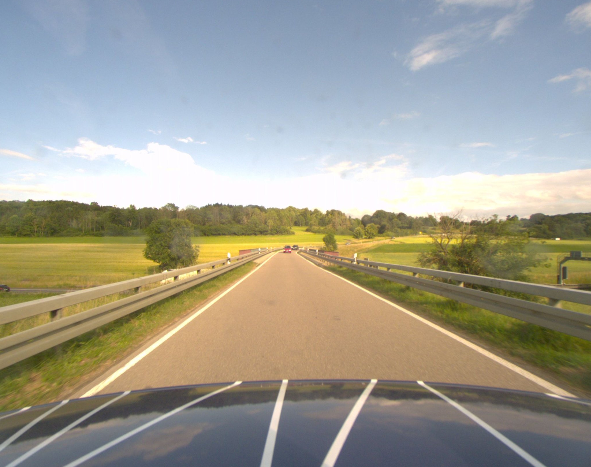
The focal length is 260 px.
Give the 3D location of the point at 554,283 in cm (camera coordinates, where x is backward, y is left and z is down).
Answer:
(-5492, -5231, 1025)

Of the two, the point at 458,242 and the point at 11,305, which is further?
the point at 11,305

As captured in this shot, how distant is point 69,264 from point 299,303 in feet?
308

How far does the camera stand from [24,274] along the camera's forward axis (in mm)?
53595

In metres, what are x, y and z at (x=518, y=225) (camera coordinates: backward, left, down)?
(-16.95, -13.80, -0.45)

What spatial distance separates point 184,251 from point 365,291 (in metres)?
50.5

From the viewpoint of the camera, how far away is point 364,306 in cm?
878

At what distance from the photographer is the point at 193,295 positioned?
8.42 meters

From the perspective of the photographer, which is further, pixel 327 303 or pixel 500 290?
pixel 500 290

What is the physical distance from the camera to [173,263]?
54.9 m

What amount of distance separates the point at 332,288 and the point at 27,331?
449 inches

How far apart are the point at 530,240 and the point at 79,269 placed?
8659cm

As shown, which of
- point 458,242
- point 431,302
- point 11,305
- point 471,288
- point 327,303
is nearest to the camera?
point 431,302

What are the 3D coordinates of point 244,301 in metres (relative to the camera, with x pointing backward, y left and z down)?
(-8.13, 1.64, 2.14)

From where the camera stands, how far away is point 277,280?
506 inches

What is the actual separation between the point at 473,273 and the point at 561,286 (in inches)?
1996

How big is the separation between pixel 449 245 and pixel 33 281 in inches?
2727

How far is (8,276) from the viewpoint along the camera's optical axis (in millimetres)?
52912

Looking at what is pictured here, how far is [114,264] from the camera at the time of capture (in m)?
74.8

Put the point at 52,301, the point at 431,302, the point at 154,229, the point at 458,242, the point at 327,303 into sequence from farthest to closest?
the point at 154,229 > the point at 52,301 > the point at 458,242 > the point at 327,303 > the point at 431,302

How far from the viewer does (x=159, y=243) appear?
53.3 meters

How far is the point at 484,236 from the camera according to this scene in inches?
730

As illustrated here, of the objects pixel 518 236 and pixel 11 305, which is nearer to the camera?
pixel 518 236
